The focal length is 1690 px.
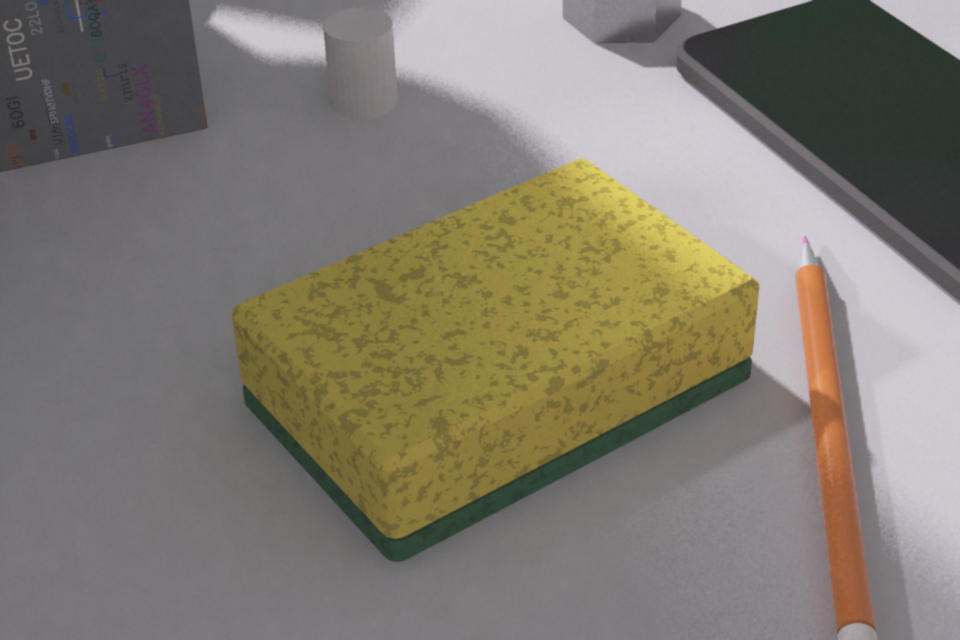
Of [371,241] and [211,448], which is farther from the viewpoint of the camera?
[371,241]

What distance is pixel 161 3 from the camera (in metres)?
0.455

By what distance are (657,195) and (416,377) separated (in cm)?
12.6

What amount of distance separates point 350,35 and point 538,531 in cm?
17.7

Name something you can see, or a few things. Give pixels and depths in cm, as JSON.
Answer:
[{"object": "pen", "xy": [833, 455], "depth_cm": 36.2}]

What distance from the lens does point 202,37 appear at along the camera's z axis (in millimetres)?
525

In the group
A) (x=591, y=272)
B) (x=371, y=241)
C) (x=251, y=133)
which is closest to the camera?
(x=591, y=272)

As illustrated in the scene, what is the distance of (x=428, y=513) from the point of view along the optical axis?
0.346m

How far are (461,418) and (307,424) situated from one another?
0.037m

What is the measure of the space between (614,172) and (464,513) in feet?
0.461

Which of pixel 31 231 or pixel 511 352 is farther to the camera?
pixel 31 231

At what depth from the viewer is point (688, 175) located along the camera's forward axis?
0.459 m

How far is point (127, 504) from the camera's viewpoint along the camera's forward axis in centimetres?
36.6

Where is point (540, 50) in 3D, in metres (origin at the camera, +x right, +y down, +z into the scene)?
(0.018, -0.082, 0.514)

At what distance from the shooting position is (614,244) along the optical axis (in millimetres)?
386

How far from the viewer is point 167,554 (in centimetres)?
35.4

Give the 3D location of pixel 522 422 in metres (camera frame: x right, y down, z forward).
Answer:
(0.009, 0.021, 0.349)

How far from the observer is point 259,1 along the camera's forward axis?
543 millimetres
